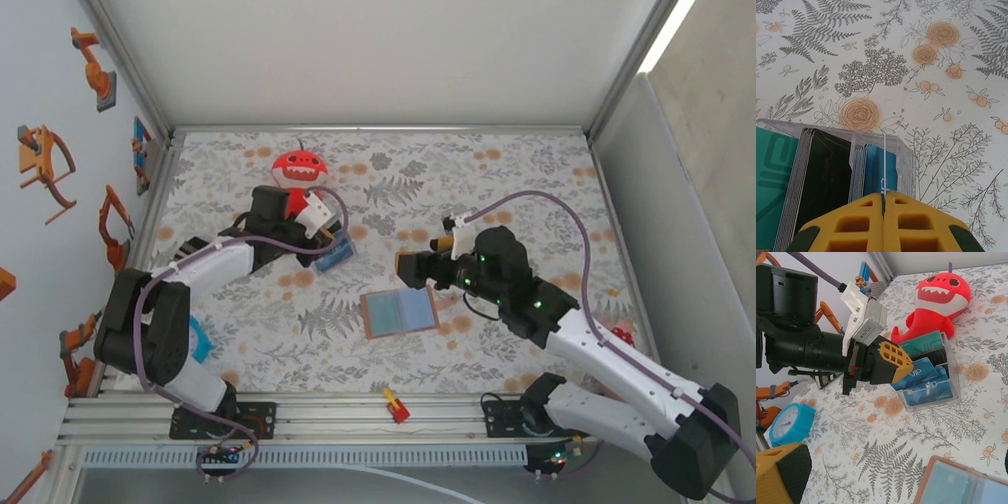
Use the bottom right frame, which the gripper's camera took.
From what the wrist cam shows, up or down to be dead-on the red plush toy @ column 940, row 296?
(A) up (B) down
A
